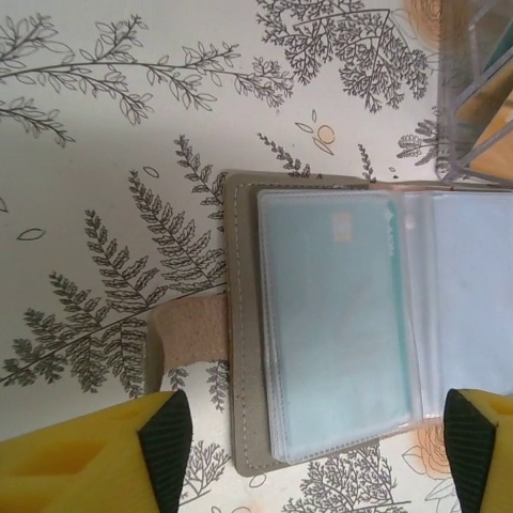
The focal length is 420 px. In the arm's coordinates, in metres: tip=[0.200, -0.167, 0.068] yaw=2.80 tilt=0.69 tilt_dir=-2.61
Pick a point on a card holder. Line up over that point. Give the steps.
Card holder: at (397, 291)
Going straight down, the gripper lands at: (240, 367)
Error right in the image: about 0.061 m
Error up in the image: about 0.025 m
Image right, in the arm's axes = (cos(yaw), sin(yaw)) = (cos(2.80), sin(2.80)) = (-0.942, 0.335)
Image up, in the arm's axes = (-sin(yaw), cos(yaw)) = (-0.335, -0.942)
Move = error right * image right + error up * image up = 0.061 * (-0.942, 0.335) + 0.025 * (-0.335, -0.942) = (-0.066, -0.003) m
Goal = tip + move = (0.200, -0.167) + (-0.066, -0.003) = (0.134, -0.170) m
Length of the move = sqrt((-0.066)^2 + (-0.003)^2) = 0.066 m
Lined up before the move (within 0.02 m)? 0.066 >= 0.02, so no
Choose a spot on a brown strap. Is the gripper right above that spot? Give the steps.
Brown strap: at (190, 325)
Going straight down, the gripper lands at: (240, 367)
Error right in the image: about -0.017 m
Error up in the image: about 0.015 m
Image right, in the arm's axes = (cos(yaw), sin(yaw)) = (cos(2.80), sin(2.80)) = (-0.942, 0.335)
Image up, in the arm's axes = (-sin(yaw), cos(yaw)) = (-0.335, -0.942)
Move = error right * image right + error up * image up = -0.017 * (-0.942, 0.335) + 0.015 * (-0.335, -0.942) = (0.011, -0.020) m
Goal = tip + move = (0.200, -0.167) + (0.011, -0.020) = (0.211, -0.187) m
Length of the move = sqrt(0.011^2 + (-0.020)^2) = 0.023 m
Lined up (within 0.02 m)? 0.023 >= 0.02, so no
